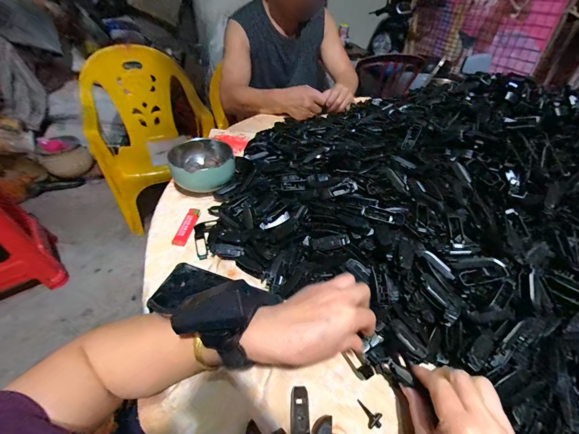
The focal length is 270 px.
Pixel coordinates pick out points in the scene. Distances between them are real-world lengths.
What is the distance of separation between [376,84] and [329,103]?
73.9 centimetres

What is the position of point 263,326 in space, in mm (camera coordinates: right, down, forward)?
(-23, 100, 246)

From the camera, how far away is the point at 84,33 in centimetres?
188.2

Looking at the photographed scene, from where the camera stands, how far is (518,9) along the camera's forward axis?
1.90m

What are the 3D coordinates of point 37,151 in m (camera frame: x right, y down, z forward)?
(-1.549, -0.403, 1.694)

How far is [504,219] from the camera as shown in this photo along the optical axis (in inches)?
13.43

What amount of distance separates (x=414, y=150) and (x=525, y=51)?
231.5 centimetres

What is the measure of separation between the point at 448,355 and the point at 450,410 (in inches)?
4.08

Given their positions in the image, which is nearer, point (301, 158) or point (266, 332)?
point (266, 332)

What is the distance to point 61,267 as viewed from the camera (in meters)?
1.26

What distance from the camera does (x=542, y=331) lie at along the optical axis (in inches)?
11.44

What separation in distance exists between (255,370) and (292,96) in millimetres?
727

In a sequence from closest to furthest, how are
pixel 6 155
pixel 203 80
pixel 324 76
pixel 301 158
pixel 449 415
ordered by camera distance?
pixel 449 415 → pixel 301 158 → pixel 324 76 → pixel 6 155 → pixel 203 80

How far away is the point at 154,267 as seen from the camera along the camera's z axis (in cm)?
40.6

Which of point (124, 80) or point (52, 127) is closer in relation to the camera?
point (124, 80)

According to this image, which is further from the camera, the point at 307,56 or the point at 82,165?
the point at 82,165

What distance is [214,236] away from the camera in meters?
0.43

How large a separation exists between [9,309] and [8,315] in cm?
2.5

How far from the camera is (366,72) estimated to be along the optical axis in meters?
1.42

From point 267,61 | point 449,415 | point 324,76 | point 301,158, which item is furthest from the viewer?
point 324,76

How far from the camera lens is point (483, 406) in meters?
0.22

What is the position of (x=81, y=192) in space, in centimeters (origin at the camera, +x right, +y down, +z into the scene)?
(-141.2, -16.9, 186.4)

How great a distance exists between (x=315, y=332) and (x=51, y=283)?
4.855 ft
